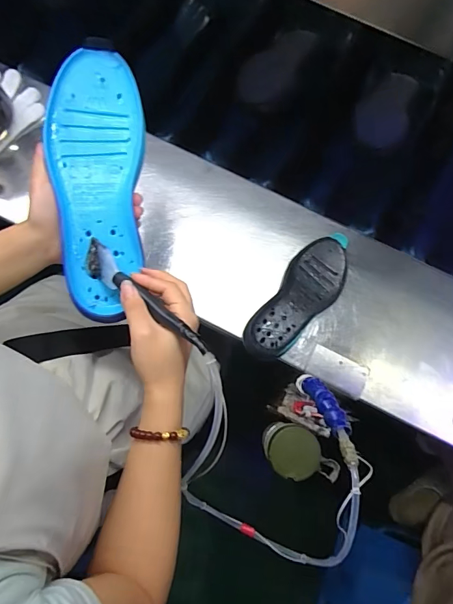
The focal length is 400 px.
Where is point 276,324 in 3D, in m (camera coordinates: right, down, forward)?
(0.073, 0.032, 0.572)

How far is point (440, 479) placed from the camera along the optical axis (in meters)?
1.148

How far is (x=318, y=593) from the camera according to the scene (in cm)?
109.2

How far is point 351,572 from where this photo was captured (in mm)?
1059

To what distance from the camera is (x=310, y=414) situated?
23.87 inches

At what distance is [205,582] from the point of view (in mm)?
1104

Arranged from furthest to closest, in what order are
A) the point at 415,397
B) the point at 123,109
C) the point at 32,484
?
1. the point at 415,397
2. the point at 123,109
3. the point at 32,484

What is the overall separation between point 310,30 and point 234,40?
15.1cm

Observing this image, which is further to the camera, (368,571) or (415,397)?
(368,571)

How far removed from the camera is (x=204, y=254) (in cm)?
61.9

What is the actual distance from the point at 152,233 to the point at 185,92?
1.149 feet

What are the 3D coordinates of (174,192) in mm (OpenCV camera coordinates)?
(-83, -175, 632)

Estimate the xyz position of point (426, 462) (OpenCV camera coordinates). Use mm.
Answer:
(627, 502, 1244)

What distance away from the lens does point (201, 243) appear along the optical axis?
621 mm

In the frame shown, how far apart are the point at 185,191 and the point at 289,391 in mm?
359

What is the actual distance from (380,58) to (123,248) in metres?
0.639

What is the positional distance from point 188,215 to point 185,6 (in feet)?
1.594

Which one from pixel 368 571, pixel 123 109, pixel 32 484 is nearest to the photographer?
pixel 32 484

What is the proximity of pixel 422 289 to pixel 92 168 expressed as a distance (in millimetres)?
507

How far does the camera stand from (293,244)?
2.043 feet

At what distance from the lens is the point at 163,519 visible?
0.356 metres

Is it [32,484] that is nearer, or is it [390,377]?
[32,484]

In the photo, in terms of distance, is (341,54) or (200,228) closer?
(200,228)
